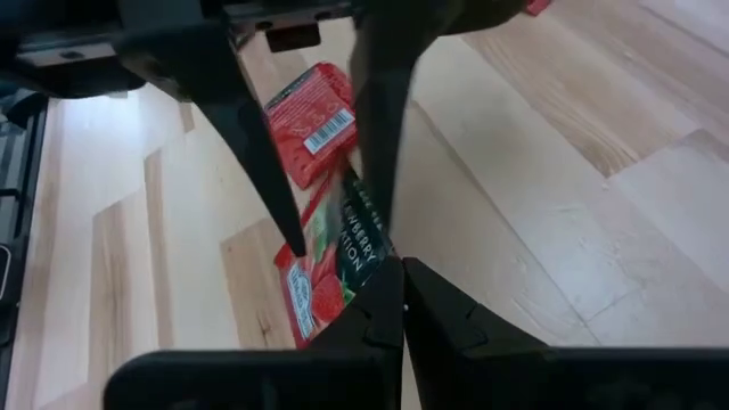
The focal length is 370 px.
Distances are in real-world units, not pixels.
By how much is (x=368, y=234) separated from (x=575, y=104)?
0.406 ft

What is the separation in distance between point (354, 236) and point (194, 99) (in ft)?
0.220

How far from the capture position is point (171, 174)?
241 millimetres

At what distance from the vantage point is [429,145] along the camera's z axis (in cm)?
18.9

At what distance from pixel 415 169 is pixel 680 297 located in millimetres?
114

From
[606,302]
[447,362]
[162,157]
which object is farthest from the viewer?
[162,157]

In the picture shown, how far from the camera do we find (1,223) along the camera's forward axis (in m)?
0.266

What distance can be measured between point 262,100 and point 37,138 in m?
0.231

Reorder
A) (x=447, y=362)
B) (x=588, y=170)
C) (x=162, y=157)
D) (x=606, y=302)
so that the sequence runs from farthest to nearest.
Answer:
(x=162, y=157)
(x=588, y=170)
(x=606, y=302)
(x=447, y=362)

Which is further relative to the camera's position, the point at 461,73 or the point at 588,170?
the point at 461,73

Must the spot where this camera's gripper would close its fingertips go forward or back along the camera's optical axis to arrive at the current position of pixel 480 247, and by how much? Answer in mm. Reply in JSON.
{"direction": "forward", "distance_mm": 48}

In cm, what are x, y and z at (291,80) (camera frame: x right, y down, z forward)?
(-5.0, -8.5, 24.7)

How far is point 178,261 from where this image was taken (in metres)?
0.206

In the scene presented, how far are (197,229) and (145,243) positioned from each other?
3.7 centimetres

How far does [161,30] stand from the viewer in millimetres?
96

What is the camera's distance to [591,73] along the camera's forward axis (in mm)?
179

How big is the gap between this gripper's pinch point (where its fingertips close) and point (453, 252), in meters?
0.058

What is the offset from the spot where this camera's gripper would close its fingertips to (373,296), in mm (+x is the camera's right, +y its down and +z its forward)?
(-9, 0, -31)

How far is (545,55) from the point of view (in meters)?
0.192

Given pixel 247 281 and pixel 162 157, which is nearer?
pixel 247 281

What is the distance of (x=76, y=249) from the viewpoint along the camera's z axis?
237 mm

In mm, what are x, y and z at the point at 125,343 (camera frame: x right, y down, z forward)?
(-125, 71, 191)

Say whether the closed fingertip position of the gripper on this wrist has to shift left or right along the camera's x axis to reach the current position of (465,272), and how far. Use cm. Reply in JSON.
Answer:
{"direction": "right", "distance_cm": 3.1}

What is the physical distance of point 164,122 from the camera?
0.270 metres

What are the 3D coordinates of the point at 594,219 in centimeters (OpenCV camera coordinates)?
(9.2, 0.5, 14.8)

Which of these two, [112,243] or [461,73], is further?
[112,243]

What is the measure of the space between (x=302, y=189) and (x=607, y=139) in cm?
14.7
